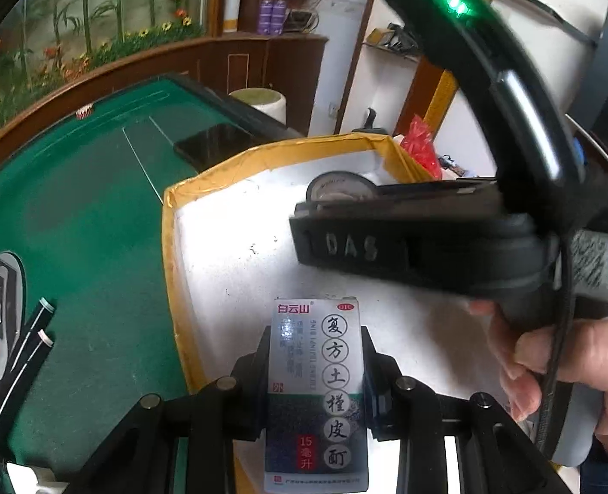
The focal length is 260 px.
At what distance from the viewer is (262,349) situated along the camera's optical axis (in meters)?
0.091

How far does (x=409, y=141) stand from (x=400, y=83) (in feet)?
1.475

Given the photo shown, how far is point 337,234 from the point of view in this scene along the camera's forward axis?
0.086 metres

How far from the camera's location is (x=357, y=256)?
82 millimetres

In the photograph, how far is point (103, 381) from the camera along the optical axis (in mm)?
112

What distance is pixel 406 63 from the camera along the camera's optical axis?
2.923 feet

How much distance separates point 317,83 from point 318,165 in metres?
1.483

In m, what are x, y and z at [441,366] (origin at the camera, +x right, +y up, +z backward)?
(0.084, -0.073, -0.134)

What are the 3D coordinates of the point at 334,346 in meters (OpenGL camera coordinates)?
(0.011, -0.036, -0.090)

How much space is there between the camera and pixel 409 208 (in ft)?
0.223

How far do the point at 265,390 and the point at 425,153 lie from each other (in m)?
0.930

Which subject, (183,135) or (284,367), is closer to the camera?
(284,367)

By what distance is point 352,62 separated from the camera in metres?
0.909

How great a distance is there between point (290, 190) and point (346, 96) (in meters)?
1.076

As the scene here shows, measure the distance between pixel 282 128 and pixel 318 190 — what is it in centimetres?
15.0

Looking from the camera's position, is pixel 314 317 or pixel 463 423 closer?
pixel 463 423

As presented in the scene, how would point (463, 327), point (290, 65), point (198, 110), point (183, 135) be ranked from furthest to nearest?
1. point (290, 65)
2. point (198, 110)
3. point (183, 135)
4. point (463, 327)

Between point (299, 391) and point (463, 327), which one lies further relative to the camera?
point (463, 327)

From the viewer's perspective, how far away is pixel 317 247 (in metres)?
0.095

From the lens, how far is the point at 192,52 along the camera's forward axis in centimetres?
87.6

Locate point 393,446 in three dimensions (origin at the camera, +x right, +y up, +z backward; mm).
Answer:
(47, -106, -106)

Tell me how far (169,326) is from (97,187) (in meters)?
0.186

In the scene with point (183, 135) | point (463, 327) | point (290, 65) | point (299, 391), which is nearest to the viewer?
point (299, 391)
